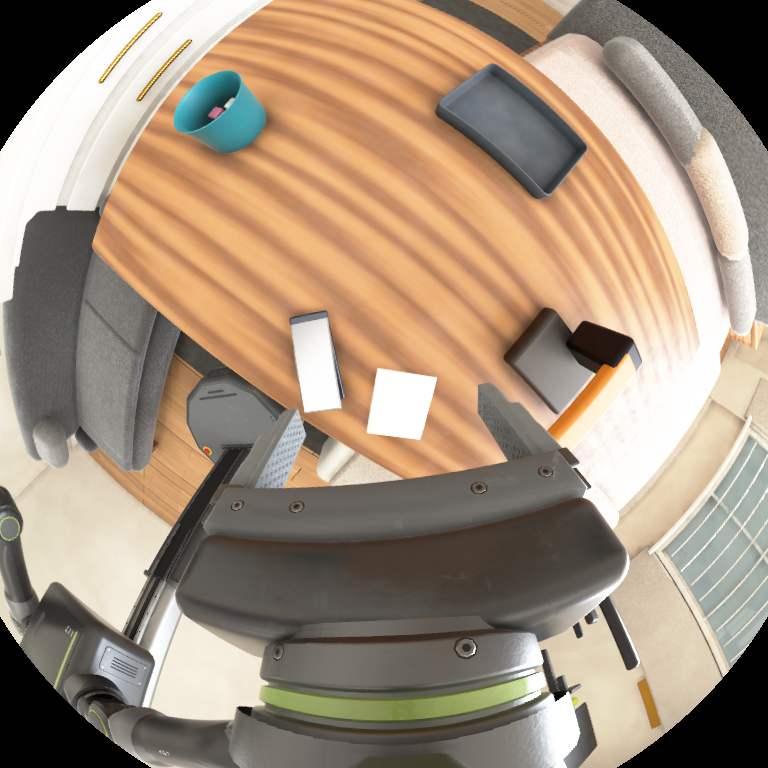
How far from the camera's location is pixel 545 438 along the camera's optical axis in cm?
9.6

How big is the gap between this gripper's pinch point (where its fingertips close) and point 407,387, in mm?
199

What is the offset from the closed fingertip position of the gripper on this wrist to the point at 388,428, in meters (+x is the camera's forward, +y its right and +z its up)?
(0.221, 0.004, -0.047)

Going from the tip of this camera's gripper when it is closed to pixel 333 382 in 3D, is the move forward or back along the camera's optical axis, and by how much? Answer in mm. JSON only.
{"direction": "forward", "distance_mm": 161}

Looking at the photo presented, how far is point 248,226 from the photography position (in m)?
0.272

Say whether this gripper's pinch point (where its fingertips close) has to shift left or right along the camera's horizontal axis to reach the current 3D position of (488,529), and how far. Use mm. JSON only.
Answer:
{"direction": "right", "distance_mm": 21}

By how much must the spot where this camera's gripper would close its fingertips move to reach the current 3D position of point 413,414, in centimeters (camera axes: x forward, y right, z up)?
(21.3, 3.8, -2.6)

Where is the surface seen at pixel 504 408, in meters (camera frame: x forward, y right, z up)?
(0.125, 0.060, -0.012)

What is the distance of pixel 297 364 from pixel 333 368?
46 mm

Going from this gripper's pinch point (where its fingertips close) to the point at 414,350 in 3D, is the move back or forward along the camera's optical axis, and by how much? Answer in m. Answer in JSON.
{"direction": "forward", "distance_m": 0.179}

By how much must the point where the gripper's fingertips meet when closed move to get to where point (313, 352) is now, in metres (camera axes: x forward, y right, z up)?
(0.158, -0.089, 0.055)

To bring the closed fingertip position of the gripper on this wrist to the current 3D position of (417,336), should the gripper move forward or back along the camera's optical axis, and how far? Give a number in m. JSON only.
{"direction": "forward", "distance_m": 0.172}

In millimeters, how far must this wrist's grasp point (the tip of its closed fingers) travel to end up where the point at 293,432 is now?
58

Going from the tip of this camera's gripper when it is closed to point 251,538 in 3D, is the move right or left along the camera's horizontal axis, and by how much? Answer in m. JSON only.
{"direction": "left", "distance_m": 0.038}

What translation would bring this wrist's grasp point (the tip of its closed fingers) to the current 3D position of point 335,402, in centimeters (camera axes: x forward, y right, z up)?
(16.3, -6.2, -0.6)

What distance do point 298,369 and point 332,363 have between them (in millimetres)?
44

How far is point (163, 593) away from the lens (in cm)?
37.6

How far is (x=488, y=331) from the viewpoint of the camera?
1.093 ft

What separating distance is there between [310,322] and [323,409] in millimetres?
108

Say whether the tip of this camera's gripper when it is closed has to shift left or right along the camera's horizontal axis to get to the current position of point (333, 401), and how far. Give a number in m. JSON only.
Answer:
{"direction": "left", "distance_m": 0.065}
